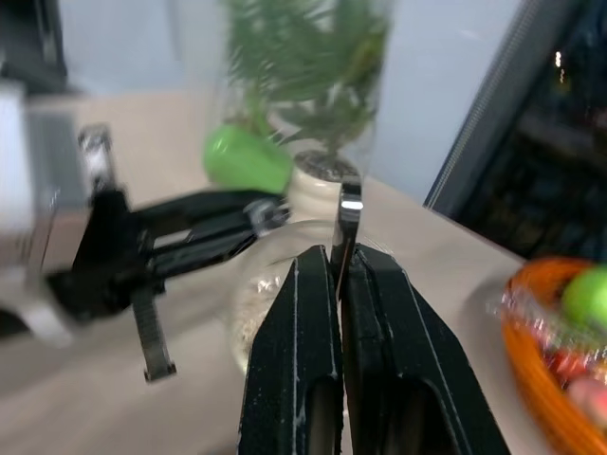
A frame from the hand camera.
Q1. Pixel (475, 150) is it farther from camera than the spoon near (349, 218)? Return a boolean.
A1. true

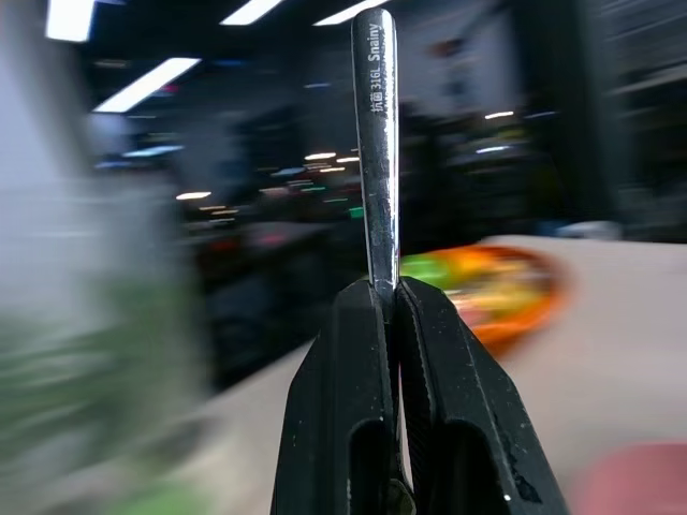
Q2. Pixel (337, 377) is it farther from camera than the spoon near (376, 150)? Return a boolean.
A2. false

